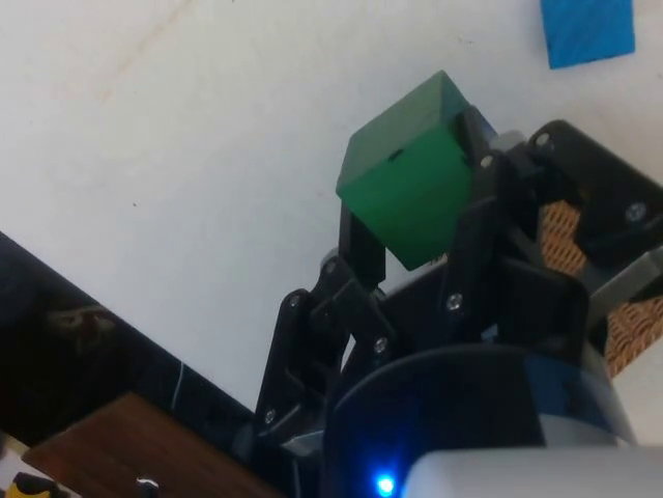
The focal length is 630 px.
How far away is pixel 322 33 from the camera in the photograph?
459 mm

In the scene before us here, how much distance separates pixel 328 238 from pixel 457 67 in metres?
0.201

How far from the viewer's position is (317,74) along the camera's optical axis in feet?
1.577

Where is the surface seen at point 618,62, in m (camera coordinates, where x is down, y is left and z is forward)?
(-0.134, -0.193, 0.430)

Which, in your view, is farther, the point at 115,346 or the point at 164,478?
the point at 115,346

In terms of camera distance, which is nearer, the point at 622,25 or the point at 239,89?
the point at 622,25

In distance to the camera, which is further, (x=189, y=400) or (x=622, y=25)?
(x=189, y=400)

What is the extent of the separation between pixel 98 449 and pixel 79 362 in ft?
3.308

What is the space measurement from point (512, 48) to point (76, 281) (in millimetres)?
523

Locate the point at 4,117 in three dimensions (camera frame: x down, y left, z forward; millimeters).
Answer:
(-129, 297, 574)

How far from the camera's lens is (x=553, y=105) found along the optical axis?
45.9cm

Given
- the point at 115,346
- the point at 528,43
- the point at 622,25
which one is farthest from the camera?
the point at 115,346

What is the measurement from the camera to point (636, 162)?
47.6 cm

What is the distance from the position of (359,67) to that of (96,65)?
0.715ft

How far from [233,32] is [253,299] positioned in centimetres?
28.8

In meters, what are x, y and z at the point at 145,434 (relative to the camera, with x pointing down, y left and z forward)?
(0.266, 0.288, 0.971)

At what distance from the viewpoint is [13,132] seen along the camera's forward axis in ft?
1.912

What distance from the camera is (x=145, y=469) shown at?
3.415 ft

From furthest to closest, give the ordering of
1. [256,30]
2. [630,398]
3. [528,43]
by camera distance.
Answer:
[630,398], [256,30], [528,43]

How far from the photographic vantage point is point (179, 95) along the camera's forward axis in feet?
1.706

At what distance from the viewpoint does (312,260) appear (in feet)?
2.011

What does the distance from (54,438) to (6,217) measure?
1.702 ft

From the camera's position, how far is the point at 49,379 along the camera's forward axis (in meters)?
2.030
